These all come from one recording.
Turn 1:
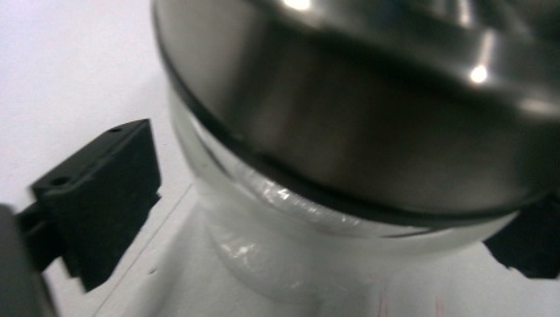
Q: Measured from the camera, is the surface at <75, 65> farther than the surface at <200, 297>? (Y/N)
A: Y
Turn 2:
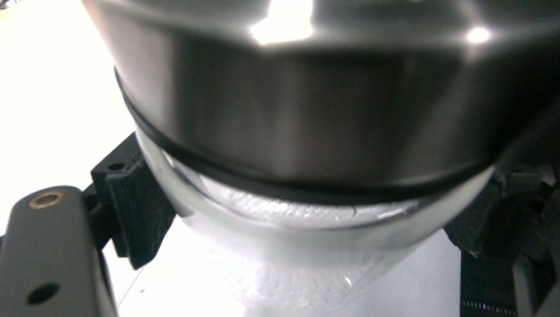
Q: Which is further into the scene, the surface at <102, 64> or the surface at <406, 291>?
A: surface at <102, 64>
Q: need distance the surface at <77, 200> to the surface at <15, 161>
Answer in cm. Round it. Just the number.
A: 24
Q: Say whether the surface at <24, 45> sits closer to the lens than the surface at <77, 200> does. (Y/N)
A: N
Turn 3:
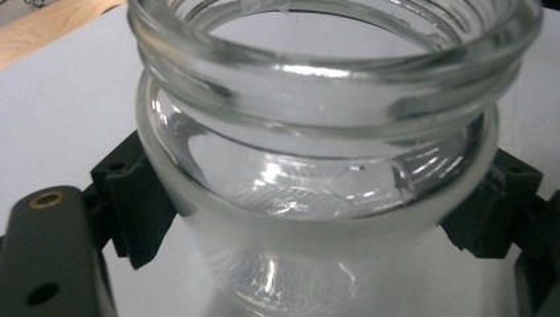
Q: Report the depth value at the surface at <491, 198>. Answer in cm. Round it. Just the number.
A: 7
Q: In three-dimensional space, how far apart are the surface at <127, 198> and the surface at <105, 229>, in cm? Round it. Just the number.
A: 1
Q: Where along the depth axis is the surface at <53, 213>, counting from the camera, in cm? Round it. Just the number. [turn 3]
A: 6
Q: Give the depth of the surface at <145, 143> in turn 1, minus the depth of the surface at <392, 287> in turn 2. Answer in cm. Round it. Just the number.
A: -11
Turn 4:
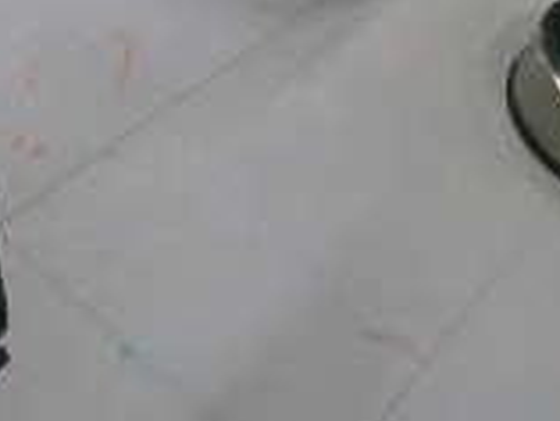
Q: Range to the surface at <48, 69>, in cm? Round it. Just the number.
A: 21
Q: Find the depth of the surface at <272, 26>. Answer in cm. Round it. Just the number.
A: 23
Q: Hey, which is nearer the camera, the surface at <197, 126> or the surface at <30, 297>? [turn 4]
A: surface at <30, 297>
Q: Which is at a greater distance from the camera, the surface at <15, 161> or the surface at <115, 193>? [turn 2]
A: surface at <15, 161>
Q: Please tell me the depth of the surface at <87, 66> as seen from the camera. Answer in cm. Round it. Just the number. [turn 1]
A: 16
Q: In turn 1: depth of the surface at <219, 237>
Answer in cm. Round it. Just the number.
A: 10
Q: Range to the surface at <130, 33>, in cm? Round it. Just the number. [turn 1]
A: 18
